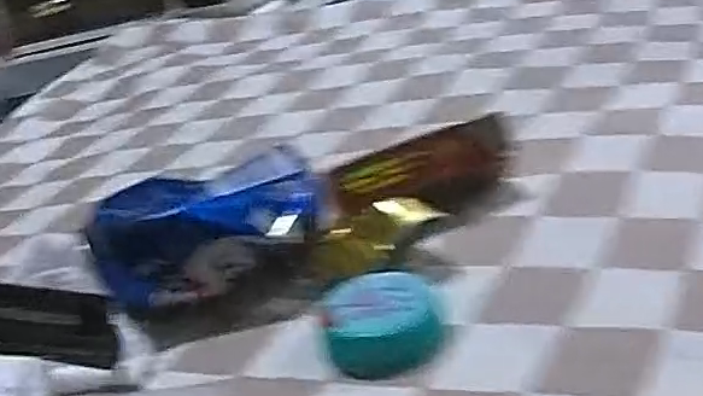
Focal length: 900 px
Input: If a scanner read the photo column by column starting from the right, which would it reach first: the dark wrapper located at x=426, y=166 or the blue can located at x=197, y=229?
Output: the dark wrapper
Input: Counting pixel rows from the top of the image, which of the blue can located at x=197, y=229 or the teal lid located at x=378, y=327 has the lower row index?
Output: the blue can
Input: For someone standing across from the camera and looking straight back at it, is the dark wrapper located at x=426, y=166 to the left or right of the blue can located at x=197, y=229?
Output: left
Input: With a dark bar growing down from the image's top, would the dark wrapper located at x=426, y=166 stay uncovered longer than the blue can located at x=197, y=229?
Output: no
